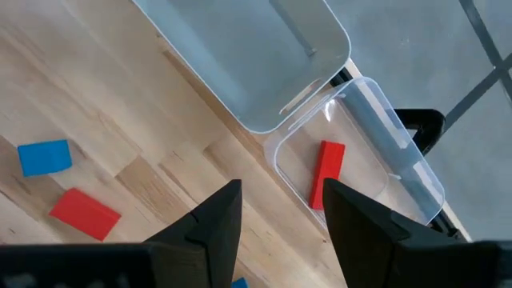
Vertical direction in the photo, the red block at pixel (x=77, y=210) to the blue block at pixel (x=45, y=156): up.
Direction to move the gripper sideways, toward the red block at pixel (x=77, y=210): left.
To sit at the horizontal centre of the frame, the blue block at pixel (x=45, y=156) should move right.
